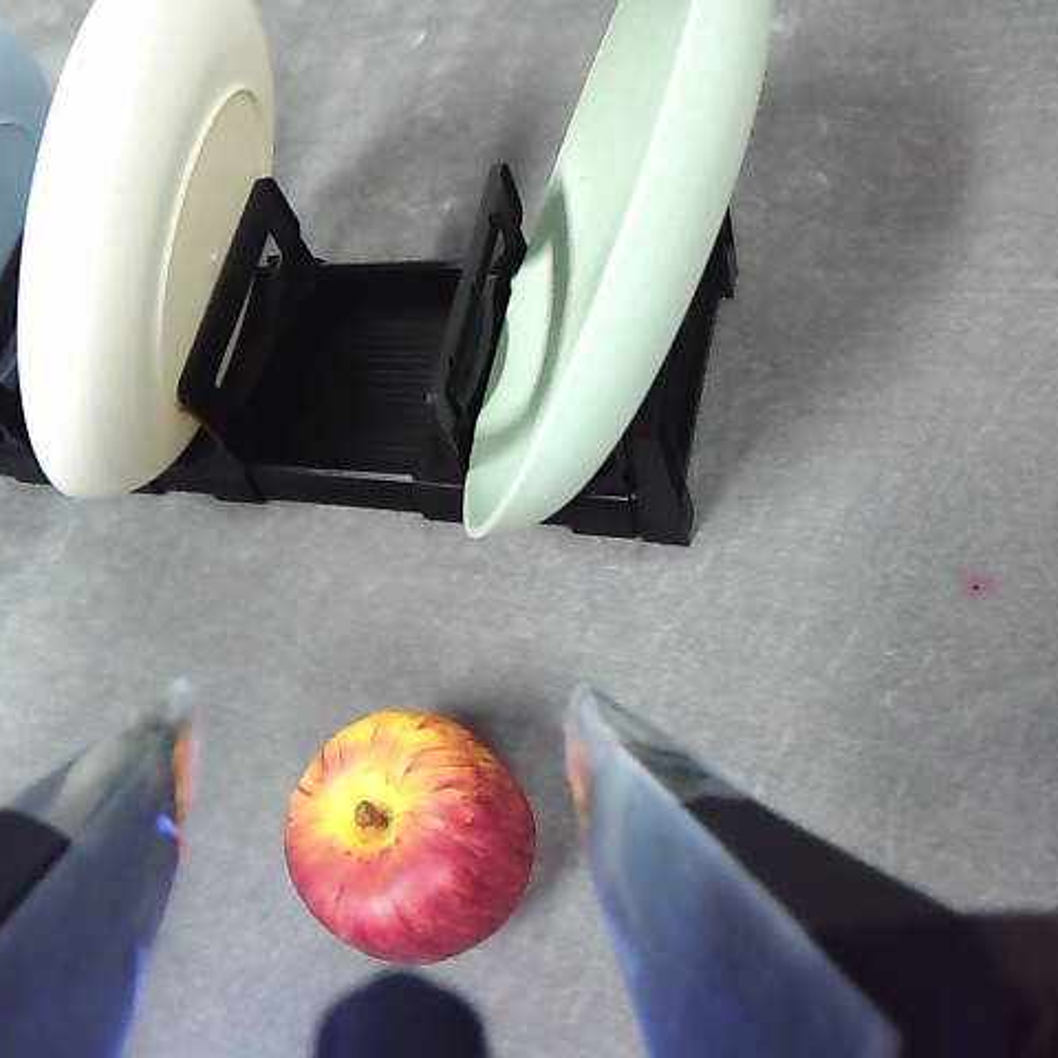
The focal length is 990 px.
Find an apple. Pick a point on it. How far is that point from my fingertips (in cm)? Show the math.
Where the fingertips would meet: pixel (384, 717), depth ≈ 13.4 cm
Apple: pixel (408, 836), depth ≈ 27.4 cm
Forward = object depth − fingertip depth = 27.4 − 13.4 = 14.0 cm
Right of the fingertips ≈ 0.7 cm
Down from the fingertips ≈ 6.0 cm
Straight-line distance = √(forward² + right² + down²) = √(14.0² + 0.7² + 6.0²) = 15.2 cm
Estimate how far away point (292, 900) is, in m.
0.348
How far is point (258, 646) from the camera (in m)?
0.397
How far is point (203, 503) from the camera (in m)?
0.440
